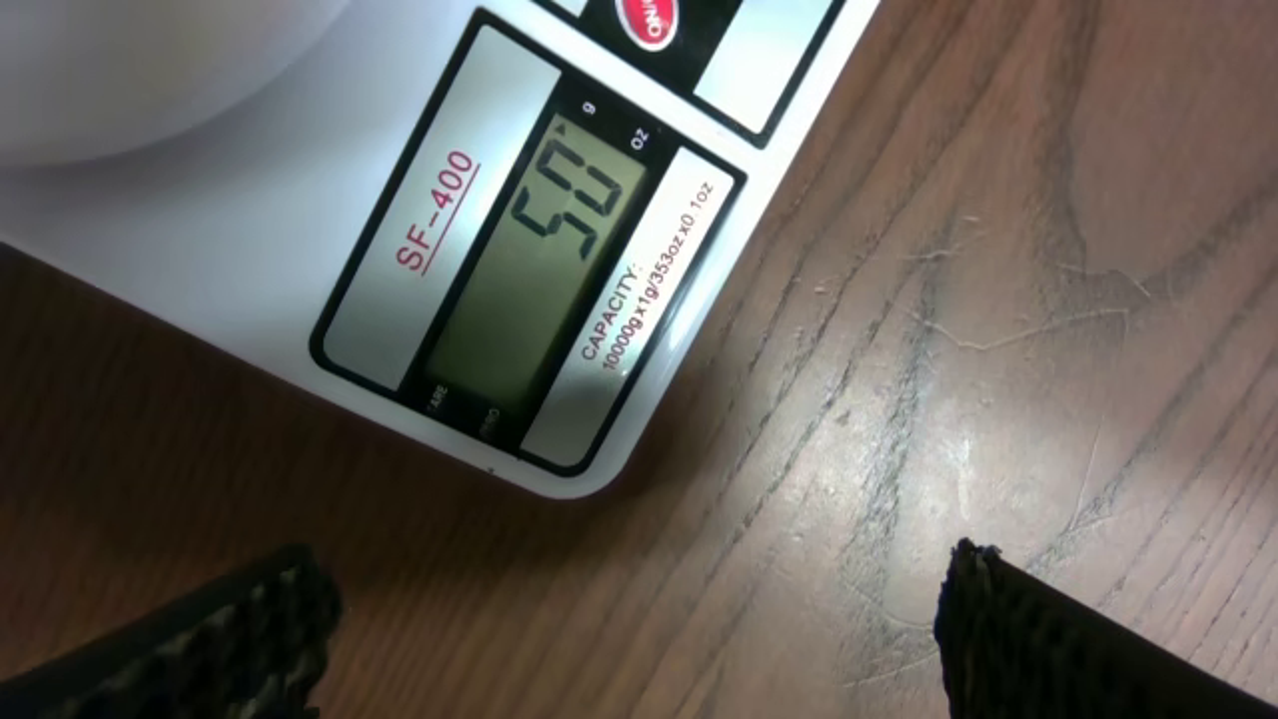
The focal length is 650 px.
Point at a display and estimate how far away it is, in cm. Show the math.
Position in the image: (566, 208)
Opposite edges: (477, 395), (603, 143)
Size in pixels = sqrt((603 - 477)^2 + (395 - 143)^2) = 282 px
Real size ≈ 5.3 cm
Depth = focal length * real size / size in pixels = 650 * 5.3 / 282 = 12.2 cm
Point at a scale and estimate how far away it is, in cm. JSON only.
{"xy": [446, 230], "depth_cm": 11.8}
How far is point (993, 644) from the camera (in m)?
0.09
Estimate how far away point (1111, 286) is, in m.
0.15
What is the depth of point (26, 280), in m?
0.13
